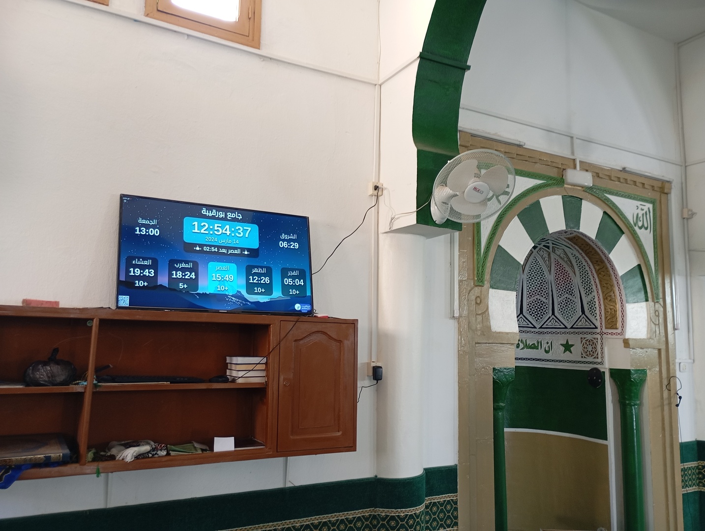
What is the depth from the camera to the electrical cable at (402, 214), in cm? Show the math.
Edge pixels: (388, 224), (432, 195)
Real span parallel to the image plane ~ 29.7 cm
Span in the image = sqrt((432 - 388)**2 + (224 - 195)**2) = 53 px
Focal length ~ 570 px
Depth = focal length * real span / span in the image = 570 * 29.7 / 53 = 319.4 cm
